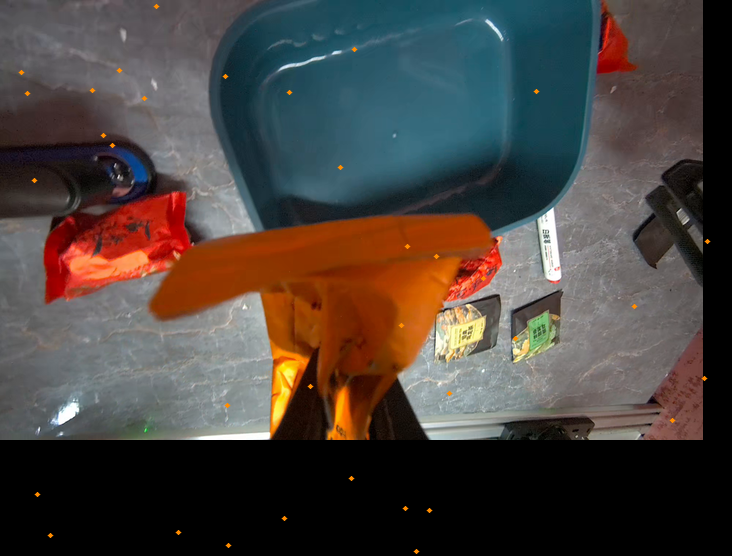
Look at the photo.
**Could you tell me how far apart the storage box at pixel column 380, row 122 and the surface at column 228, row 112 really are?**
They're about 11.9 cm apart.

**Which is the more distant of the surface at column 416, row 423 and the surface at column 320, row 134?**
The surface at column 320, row 134 is further.

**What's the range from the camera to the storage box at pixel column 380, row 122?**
It's 20.8 cm away.

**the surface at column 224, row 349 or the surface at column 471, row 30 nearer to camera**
The surface at column 471, row 30, I think.

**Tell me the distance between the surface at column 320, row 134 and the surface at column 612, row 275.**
Just about 44.0 cm.

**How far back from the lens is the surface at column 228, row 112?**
That's 13.6 cm.

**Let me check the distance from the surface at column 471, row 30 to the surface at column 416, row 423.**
Roughly 24.9 cm.

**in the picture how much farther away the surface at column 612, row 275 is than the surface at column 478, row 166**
I'd say 10.7 cm.

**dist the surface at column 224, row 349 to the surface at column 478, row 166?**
Roughly 30.1 cm.

